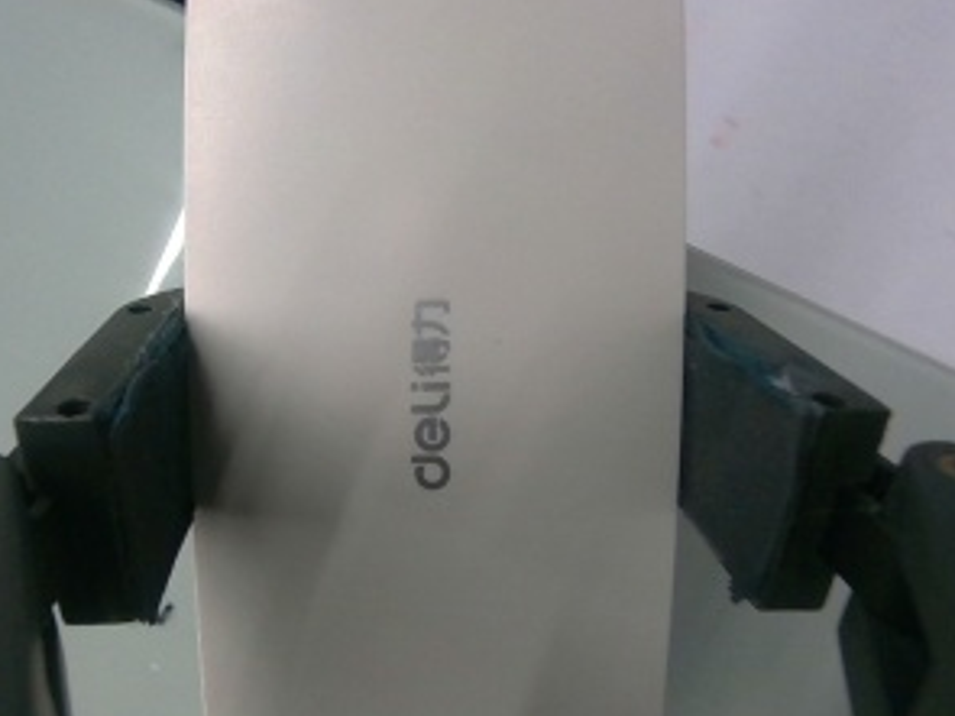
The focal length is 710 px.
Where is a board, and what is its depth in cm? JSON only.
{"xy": [435, 137], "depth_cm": 8.8}
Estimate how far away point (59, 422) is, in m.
0.068
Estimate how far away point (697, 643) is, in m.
0.131
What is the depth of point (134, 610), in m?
0.078
